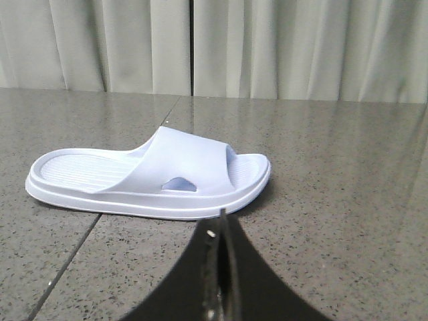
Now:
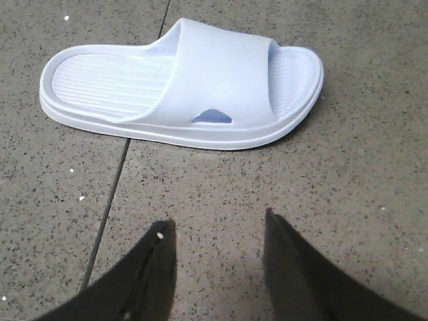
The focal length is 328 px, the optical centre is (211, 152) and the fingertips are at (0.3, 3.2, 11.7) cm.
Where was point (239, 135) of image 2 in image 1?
[204, 201]
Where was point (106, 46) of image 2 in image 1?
[94, 150]
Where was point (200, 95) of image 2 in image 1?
[169, 166]
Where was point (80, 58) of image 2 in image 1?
[70, 157]
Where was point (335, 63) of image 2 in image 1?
[282, 173]
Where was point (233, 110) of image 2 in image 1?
[197, 179]
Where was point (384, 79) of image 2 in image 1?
[323, 182]
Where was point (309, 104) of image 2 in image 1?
[262, 182]
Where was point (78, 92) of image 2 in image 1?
[62, 177]
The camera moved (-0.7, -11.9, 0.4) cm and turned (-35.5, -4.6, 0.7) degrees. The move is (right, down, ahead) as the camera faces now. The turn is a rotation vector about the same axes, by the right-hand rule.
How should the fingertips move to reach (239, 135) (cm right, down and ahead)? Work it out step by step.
In image 1: (204, 201)
Lens distortion: small
Without the rotation = (204, 201) rotated by (35.5, 4.6, -0.7) degrees = (231, -15)
Shift in y = -15 - 135 = -150 px
Pixels from centre = -15 - 152 = -167 px
Depth = (focal length × move down - pixels from centre × move ahead) / shift = (328 × (-11.9) - (-167) × 0.4) / (-150) = (-3903.2 - (-66.8)) / (-150) = -3836.4 / (-150) = 25.6 cm
Right of the camera = (x - centre x) × depth / focal length = (239 - 211) × 25.6 / 328 = 2.2 cm
Down from the camera = (y - centre y) × depth / focal length = (135 - 152) × 25.6 / 328 = -1.3 cm
From the fingertips = (right, down, depth) - fingertips = (2.2, -1.3, 25.6) - (0.3, 3.2, 11.7) = (1.9, -4.5, 13.9) cm
Between the fingers? no
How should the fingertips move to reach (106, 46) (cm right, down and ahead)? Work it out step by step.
In image 1: (94, 150)
Lens distortion: small
Without the rotation = (94, 150) rotated by (35.5, 4.6, -0.7) degrees = (99, -80)
Shift in y = -80 - 46 = -126 px
Pixels from centre = -80 - 152 = -232 px
Depth = (focal length × move down - pixels from centre × move ahead) / shift = (328 × (-11.9) - (-232) × 0.4) / (-126) = (-3903.2 - (-92.8)) / (-126) = -3810.4 / (-126) = 30.2 cm
Right of the camera = (x - centre x) × depth / focal length = (106 - 211) × 30.2 / 328 = -9.7 cm
Down from the camera = (y - centre y) × depth / focal length = (46 - 152) × 30.2 / 328 = -9.8 cm
From the fingertips = (right, down, depth) - fingertips = (-9.7, -9.8, 30.2) - (0.3, 3.2, 11.7) = (-10.0, -13.0, 18.5) cm
Between the fingers? no
